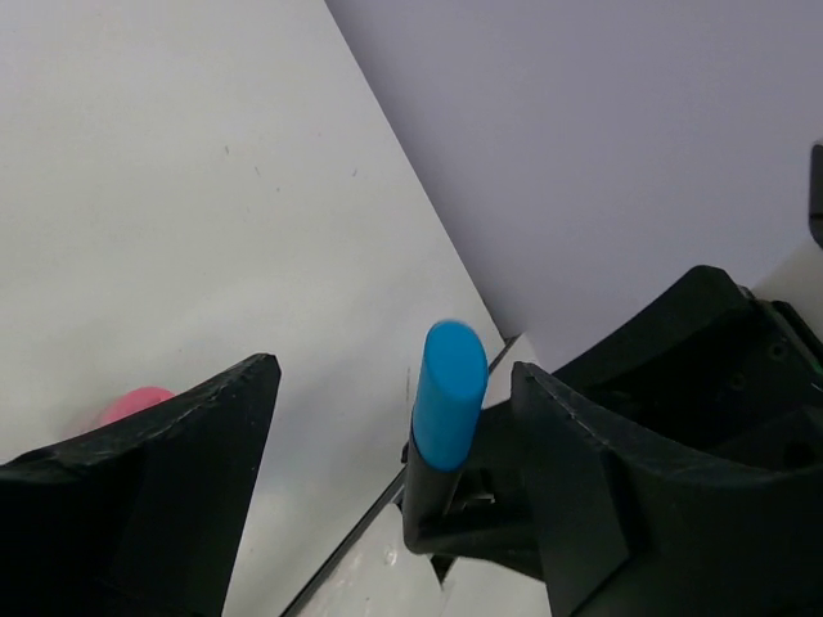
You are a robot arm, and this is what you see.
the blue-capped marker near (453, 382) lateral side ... right
